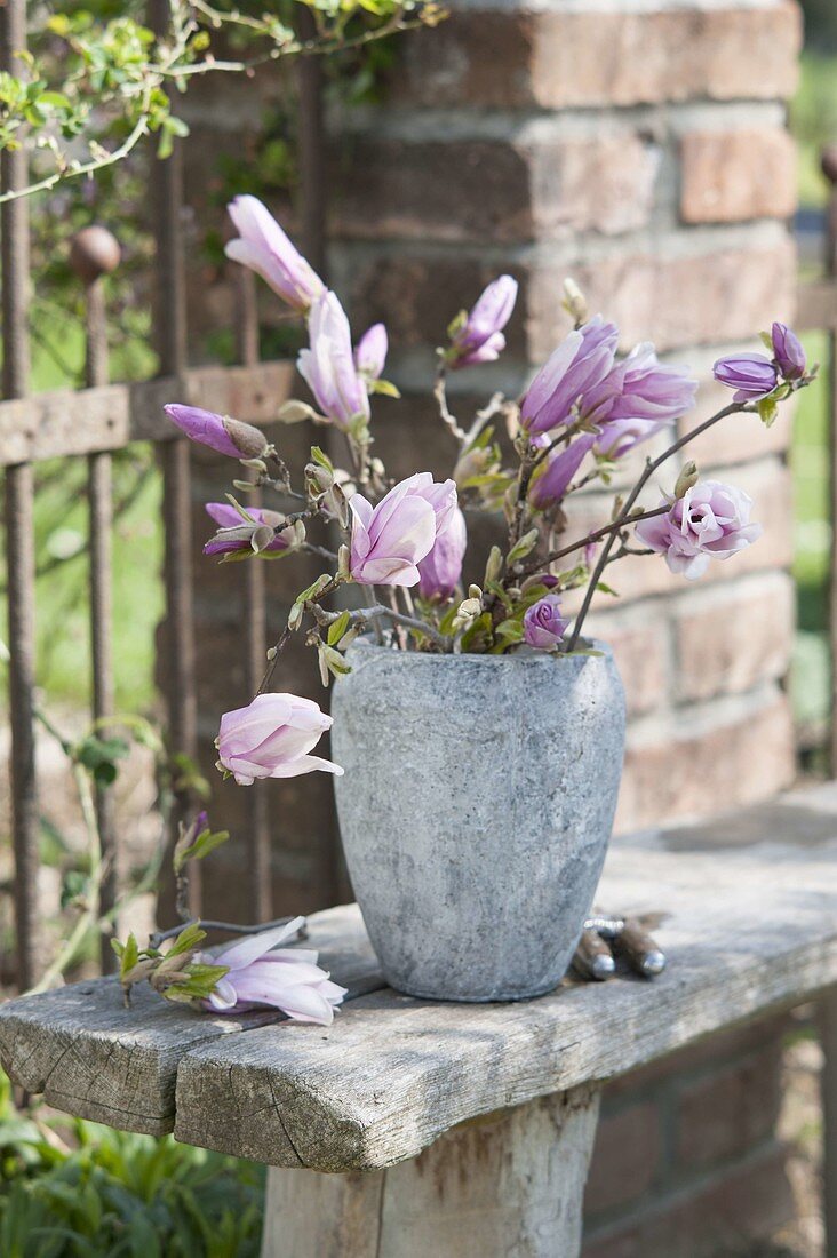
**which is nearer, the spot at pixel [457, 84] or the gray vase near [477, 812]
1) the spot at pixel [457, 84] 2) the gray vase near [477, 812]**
2

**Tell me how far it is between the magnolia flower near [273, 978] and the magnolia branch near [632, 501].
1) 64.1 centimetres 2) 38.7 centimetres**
2

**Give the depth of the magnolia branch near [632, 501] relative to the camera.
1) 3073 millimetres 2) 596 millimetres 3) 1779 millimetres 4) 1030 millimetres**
3

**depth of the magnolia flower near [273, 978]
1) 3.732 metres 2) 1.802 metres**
2

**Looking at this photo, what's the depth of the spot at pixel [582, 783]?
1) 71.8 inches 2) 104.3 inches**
1

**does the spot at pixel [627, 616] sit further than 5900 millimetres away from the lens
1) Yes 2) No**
2

